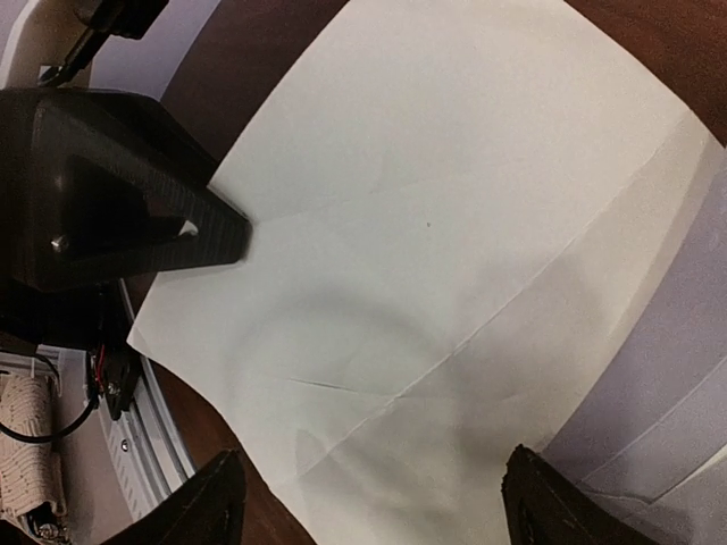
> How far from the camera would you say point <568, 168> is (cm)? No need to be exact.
10 centimetres
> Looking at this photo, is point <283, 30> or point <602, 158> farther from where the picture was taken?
Point <283, 30>
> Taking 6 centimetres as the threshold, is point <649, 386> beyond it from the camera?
Yep
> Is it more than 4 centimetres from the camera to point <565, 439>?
Yep
